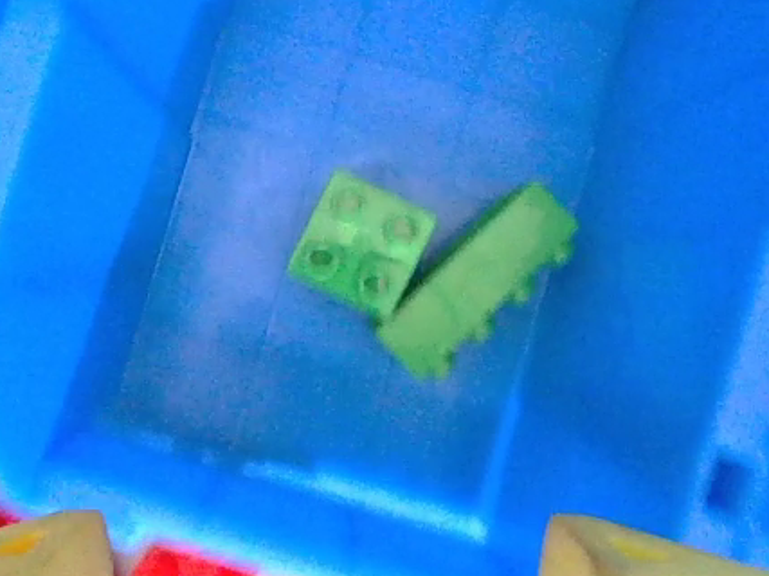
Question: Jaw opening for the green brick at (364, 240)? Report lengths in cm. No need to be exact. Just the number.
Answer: 3

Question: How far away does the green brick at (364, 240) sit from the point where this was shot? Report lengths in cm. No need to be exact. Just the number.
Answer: 19

